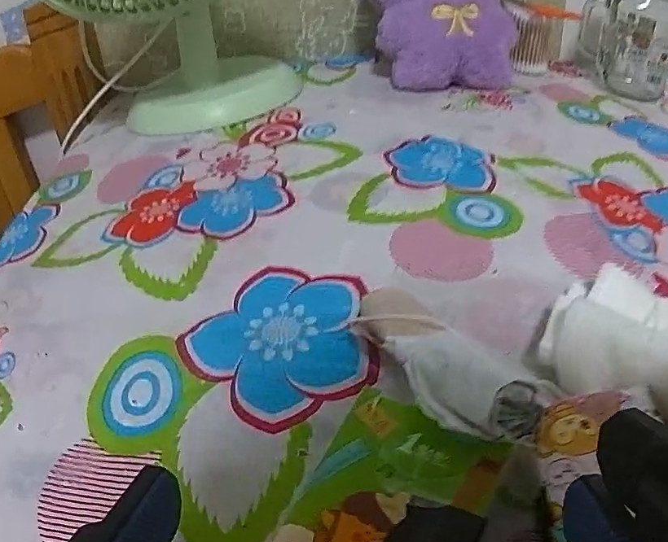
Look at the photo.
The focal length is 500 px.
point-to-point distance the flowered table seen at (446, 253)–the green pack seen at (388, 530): 16 centimetres
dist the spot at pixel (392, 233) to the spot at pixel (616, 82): 37 centimetres
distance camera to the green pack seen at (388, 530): 12 centimetres
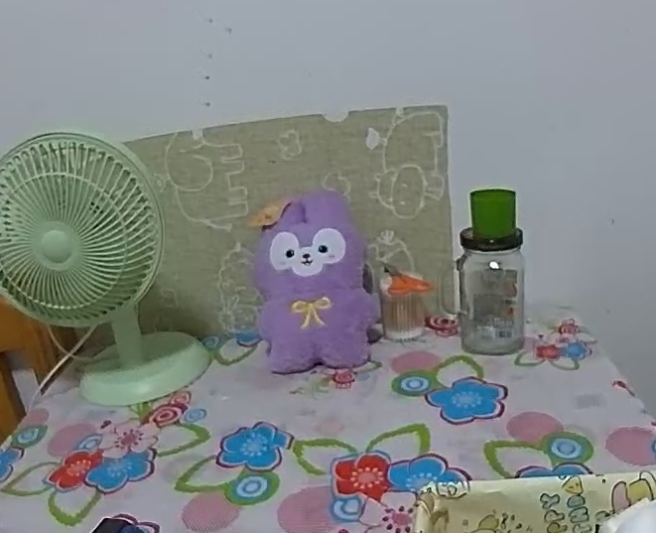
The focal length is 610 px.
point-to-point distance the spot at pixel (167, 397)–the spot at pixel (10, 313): 32 centimetres
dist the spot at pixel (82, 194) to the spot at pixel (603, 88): 64 centimetres
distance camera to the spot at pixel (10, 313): 82 centimetres
